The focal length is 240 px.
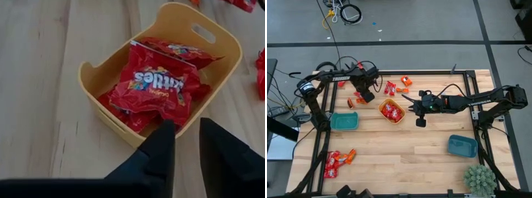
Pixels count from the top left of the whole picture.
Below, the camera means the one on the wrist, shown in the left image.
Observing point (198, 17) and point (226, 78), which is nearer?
point (226, 78)

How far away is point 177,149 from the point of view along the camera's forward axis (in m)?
0.238

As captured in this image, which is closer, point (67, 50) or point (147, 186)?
point (147, 186)

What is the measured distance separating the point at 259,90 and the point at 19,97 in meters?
0.269

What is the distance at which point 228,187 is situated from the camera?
0.065m

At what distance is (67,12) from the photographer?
0.314 m

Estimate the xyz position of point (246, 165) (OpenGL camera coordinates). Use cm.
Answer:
(3.0, -1.8, -6.1)

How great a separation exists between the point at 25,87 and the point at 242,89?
0.246m

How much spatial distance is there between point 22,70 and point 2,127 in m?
0.064

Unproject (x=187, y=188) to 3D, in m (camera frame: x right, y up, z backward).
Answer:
(0.051, -0.083, -0.220)

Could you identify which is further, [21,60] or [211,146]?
[21,60]

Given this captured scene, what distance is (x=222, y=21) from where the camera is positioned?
337 mm

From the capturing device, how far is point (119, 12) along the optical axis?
32.3 centimetres

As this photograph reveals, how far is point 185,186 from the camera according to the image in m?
0.220

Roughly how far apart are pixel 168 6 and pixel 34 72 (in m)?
0.162

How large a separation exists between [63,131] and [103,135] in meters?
0.037

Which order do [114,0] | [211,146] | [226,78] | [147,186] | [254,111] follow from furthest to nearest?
[114,0]
[254,111]
[226,78]
[211,146]
[147,186]

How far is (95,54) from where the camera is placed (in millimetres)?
285

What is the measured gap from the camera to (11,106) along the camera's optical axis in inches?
9.65

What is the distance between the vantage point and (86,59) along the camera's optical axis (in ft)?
0.919

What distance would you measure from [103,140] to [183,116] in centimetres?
8.2

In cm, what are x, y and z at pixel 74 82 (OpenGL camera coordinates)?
(-6.2, 1.8, -26.4)

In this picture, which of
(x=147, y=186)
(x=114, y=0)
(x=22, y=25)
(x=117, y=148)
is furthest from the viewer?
(x=114, y=0)
